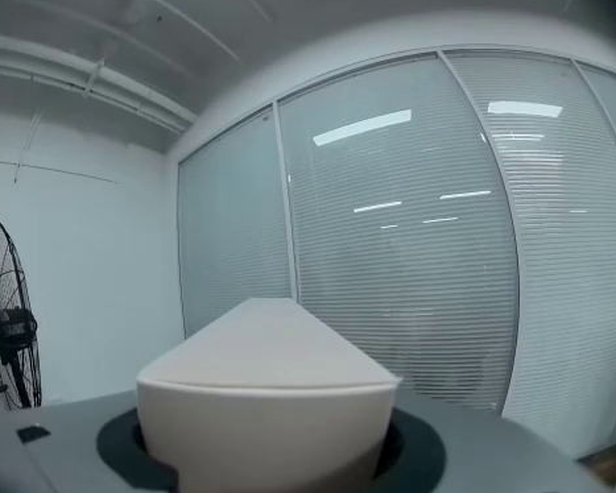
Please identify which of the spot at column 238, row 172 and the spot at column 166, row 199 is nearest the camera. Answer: It's the spot at column 238, row 172.
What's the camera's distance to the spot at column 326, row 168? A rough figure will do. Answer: Its depth is about 4 ft.
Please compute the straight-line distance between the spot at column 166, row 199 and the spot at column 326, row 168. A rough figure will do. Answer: Straight line: 5 ft.
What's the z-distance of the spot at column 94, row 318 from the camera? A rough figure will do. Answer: It's about 3 ft away.
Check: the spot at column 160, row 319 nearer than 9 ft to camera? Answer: Yes
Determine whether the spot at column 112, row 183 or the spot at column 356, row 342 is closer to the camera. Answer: That's the spot at column 356, row 342.
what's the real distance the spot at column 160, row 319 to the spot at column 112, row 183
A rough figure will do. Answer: Roughly 4 ft in a straight line.
